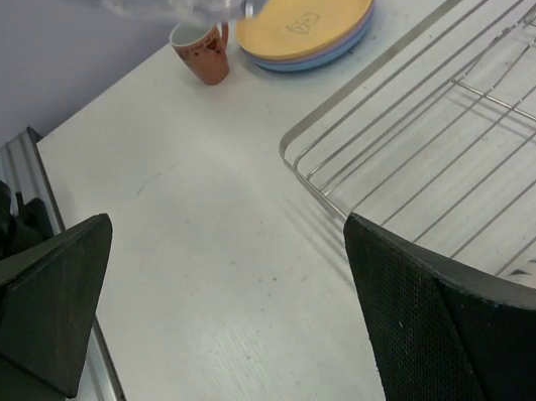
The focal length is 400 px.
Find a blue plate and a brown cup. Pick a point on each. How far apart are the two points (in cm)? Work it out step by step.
Blue plate: pixel (331, 55), depth ≈ 51.2 cm
Brown cup: pixel (198, 45), depth ≈ 53.6 cm
Gap across the image ≈ 17.5 cm
Depth gap = 53.6 − 51.2 = 2.4 cm
Distance = √(gap across the image² + depth gap²) = √(17.5² + 2.4²) = 17.7 cm
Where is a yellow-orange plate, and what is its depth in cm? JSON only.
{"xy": [317, 3], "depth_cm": 58.2}
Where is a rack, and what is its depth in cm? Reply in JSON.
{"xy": [434, 153], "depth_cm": 40.7}
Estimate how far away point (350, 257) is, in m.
0.141
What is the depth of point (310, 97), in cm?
51.8
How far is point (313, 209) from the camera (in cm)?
42.5
